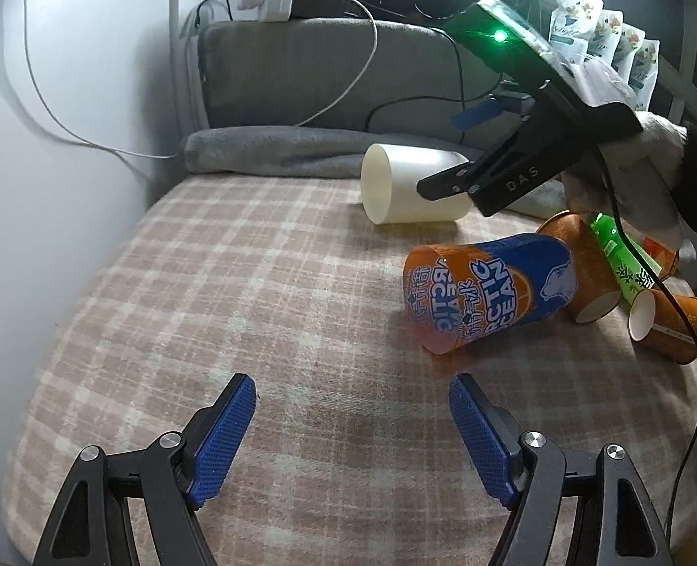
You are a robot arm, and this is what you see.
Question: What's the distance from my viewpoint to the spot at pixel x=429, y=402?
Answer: 0.159 meters or so.

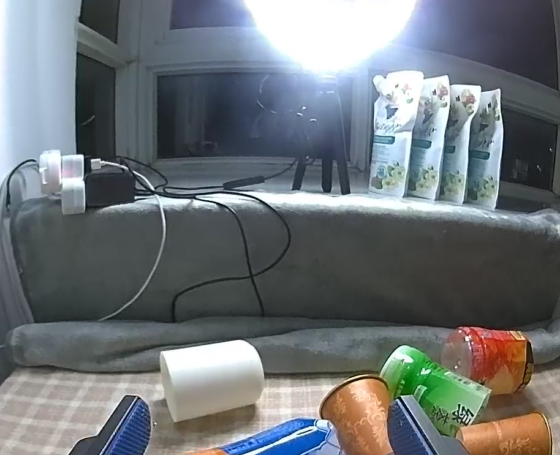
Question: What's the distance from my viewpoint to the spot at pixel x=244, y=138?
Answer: 1.208 meters or so.

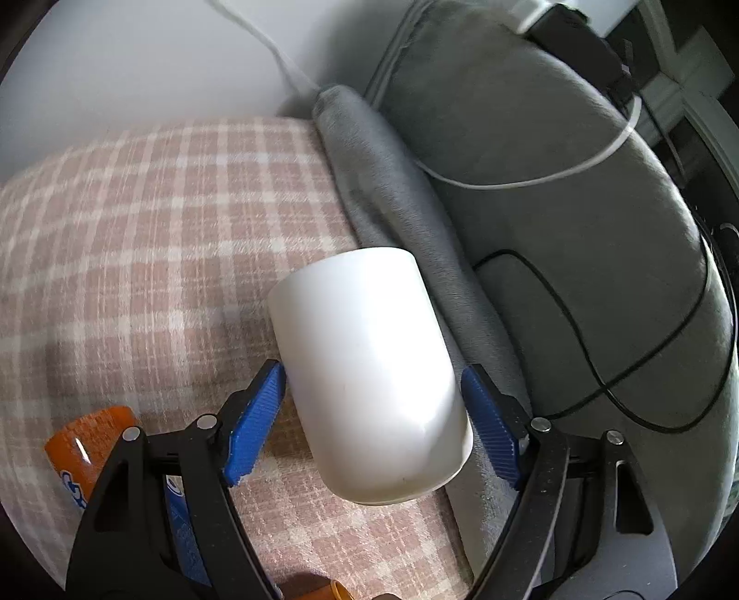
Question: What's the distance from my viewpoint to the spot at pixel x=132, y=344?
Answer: 0.123 meters or so.

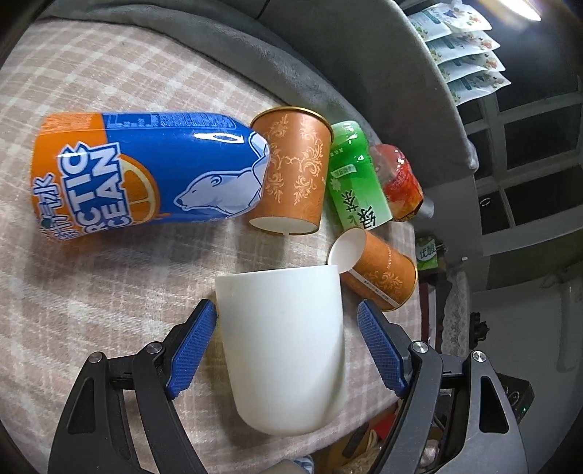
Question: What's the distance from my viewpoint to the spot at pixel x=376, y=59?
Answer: 0.199 meters or so.

